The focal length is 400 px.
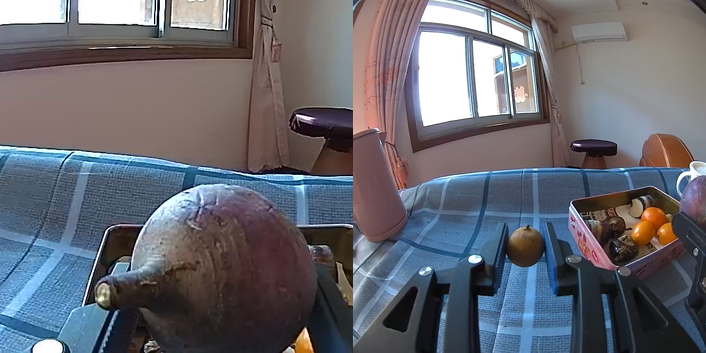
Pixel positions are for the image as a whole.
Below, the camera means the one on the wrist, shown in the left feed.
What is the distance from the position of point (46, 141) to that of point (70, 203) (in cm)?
112.1

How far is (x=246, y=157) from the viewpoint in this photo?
2507 millimetres

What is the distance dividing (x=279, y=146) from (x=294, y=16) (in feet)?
2.818

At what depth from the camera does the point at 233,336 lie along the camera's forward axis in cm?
8.2

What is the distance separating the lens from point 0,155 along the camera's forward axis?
42.1 cm

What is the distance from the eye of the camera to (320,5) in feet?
7.357

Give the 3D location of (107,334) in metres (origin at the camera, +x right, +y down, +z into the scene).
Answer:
(-0.016, 0.035, 0.084)

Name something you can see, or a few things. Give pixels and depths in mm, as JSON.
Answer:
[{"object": "large purple-brown round fruit", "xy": [223, 288], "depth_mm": 83}]

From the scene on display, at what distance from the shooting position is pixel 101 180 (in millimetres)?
386

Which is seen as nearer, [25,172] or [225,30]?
[25,172]

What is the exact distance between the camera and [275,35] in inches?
88.98

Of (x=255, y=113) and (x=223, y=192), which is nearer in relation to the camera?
(x=223, y=192)

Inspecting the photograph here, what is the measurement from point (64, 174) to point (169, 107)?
1532 millimetres

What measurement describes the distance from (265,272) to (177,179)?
29.3cm

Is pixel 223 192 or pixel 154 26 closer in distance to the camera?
pixel 223 192

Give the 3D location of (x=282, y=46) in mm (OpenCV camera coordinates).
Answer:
(685, -852, 2460)

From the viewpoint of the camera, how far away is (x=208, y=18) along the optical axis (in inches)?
83.55

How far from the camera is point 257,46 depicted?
7.475ft
